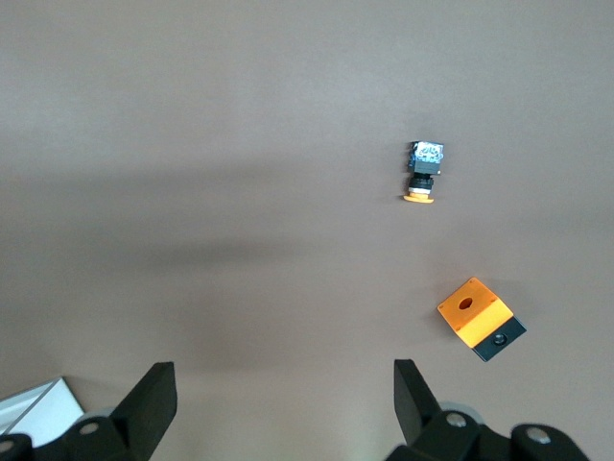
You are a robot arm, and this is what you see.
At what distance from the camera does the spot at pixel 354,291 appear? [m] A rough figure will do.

0.54 metres

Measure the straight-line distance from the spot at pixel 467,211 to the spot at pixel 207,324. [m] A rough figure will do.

0.41 metres

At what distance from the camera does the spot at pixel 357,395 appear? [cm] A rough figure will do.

59 centimetres

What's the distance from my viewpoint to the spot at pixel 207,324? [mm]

553 millimetres

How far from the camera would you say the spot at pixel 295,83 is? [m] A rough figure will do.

0.47 metres

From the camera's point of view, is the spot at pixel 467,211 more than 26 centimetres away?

yes

